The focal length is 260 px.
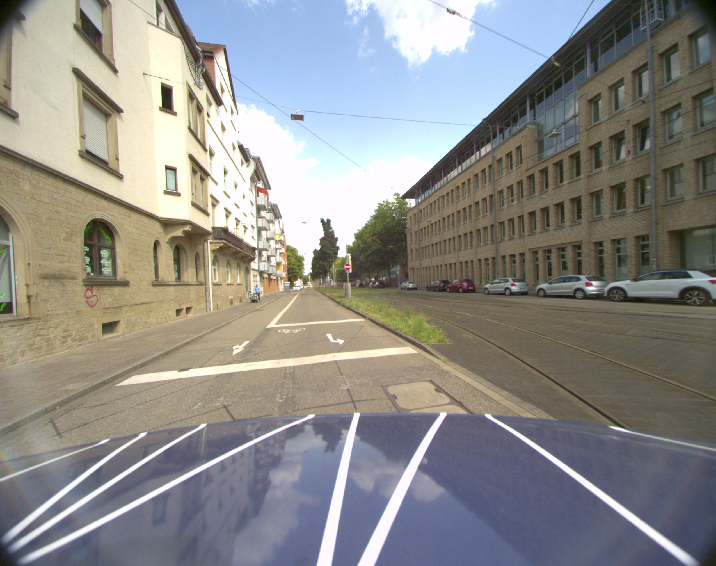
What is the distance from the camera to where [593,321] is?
8.33 meters

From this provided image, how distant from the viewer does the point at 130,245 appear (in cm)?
911

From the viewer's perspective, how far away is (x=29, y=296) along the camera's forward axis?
5.77 m

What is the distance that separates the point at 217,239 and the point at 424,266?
3528cm

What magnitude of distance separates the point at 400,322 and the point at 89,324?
9.33m

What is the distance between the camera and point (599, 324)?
807cm

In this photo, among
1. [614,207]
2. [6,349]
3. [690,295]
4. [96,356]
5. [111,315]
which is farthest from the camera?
[614,207]

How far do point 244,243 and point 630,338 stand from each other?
940 inches

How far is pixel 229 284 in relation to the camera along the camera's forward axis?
2002cm

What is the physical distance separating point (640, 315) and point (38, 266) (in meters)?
18.0

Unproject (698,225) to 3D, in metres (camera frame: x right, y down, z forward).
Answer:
(17.58, -2.96, 13.27)

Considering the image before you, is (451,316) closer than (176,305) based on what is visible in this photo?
Yes

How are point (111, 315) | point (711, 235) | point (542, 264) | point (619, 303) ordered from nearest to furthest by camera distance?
point (111, 315), point (619, 303), point (711, 235), point (542, 264)

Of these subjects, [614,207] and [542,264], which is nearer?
[614,207]

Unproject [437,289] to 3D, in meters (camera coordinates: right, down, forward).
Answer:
(9.59, 0.84, 30.83)

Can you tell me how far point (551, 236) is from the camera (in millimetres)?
21063

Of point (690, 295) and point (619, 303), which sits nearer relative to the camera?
point (690, 295)

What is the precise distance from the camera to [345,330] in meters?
8.74

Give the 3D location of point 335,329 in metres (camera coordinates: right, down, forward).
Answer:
(-0.82, 1.68, 9.21)

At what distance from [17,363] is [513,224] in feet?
103

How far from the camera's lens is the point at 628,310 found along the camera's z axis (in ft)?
34.0

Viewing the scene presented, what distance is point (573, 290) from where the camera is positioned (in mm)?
15330

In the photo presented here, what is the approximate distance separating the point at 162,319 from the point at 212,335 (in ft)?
10.9
